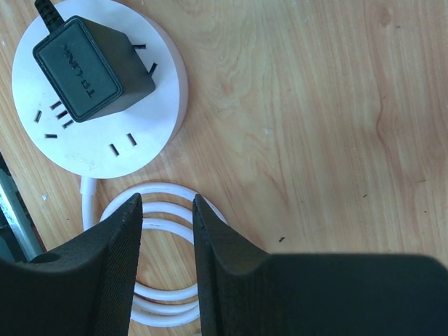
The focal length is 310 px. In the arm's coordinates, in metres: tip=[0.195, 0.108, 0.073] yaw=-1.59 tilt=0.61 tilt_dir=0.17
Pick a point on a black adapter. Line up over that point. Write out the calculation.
Black adapter: pixel (86, 58)
Spot straight below the gripper: (182, 165)
Offset right in the picture ≈ -0.026 m
Offset up in the picture ≈ 0.065 m
Picture right, in the arm's axes = (cos(yaw), sin(yaw)) = (cos(-1.59), sin(-1.59)) = (-0.019, -1.000)
Picture up, in the arm's axes = (-sin(yaw), cos(yaw)) = (1.000, -0.019)
Move = offset right × picture right + offset up × picture up = -0.026 × (-0.019, -1.000) + 0.065 × (1.000, -0.019) = (0.065, 0.025) m
New position = tip + move = (0.195, 0.108) + (0.065, 0.025) = (0.260, 0.133) m
Length of the move = √(0.065² + 0.025²) = 0.070 m
Lined up already (within 0.02 m)? 0.070 ≥ 0.02, so no
